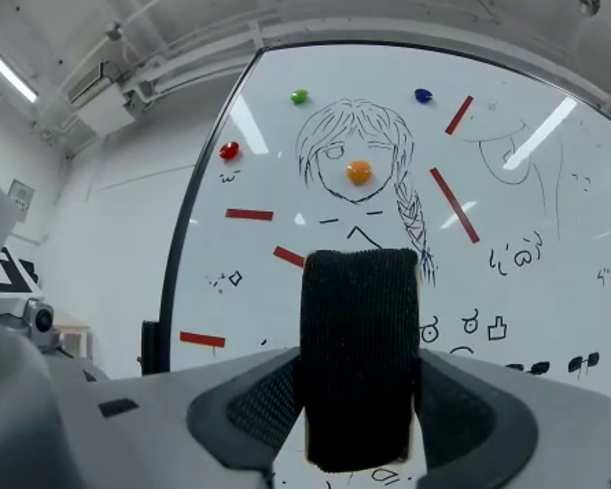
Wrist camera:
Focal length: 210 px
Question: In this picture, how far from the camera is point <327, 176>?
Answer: Point <327, 176> has a depth from the camera of 0.245 metres.

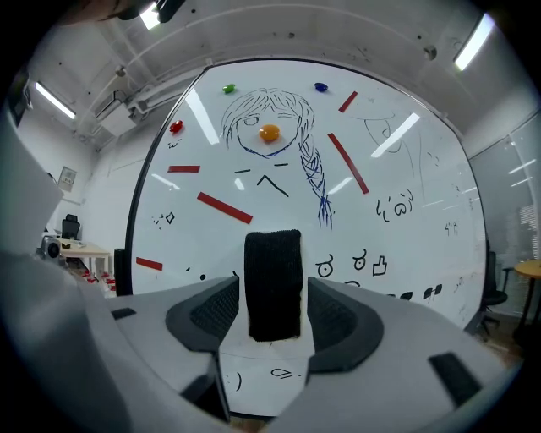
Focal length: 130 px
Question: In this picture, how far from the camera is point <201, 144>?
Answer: Point <201, 144> has a depth from the camera of 0.174 metres.

